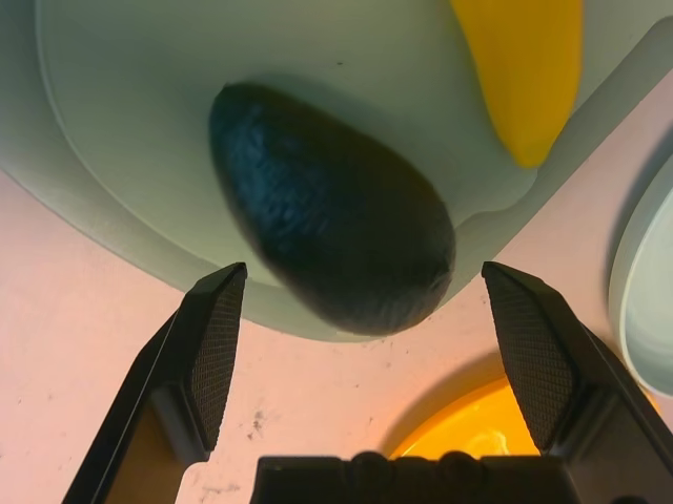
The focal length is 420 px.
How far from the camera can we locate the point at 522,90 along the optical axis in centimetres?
14.8

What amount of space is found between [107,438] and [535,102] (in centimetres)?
16.3

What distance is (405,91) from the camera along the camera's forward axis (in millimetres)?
150

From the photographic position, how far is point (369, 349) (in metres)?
0.20

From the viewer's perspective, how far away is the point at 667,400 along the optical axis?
24.3cm

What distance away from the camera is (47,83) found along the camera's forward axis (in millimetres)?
134

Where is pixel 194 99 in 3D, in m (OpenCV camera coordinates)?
(-0.047, -0.053, 0.142)

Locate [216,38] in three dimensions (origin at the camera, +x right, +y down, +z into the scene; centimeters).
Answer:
(-3.7, -6.9, 13.3)

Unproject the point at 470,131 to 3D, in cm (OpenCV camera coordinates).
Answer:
(5.4, -4.7, 16.0)

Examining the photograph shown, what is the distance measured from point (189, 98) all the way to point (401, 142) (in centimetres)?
7.9

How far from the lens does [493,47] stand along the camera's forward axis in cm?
14.1

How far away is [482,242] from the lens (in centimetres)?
18.1

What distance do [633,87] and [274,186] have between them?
0.15 m

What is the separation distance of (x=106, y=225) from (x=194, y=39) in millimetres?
77

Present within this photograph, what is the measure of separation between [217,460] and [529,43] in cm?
24.0

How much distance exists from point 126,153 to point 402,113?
0.334 feet

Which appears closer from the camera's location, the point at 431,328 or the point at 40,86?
the point at 40,86

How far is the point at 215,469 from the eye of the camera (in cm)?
22.6

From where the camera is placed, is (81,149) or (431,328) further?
(431,328)

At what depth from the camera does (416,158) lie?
0.16 meters
